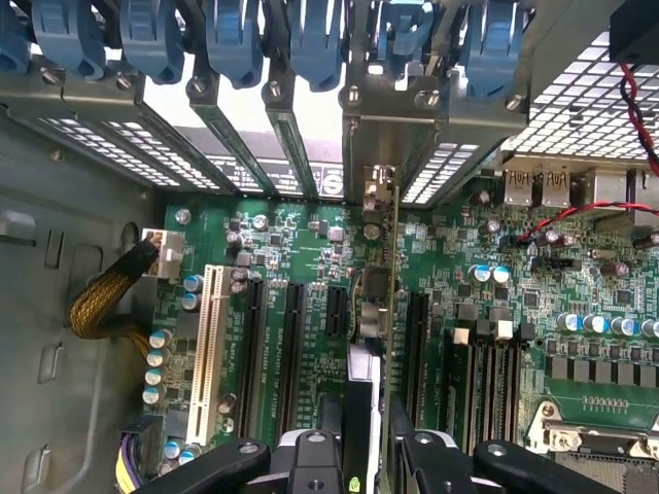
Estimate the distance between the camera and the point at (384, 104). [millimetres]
104 millimetres

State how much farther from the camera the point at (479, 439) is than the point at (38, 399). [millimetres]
50 millimetres

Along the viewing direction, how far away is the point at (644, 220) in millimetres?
178 millimetres

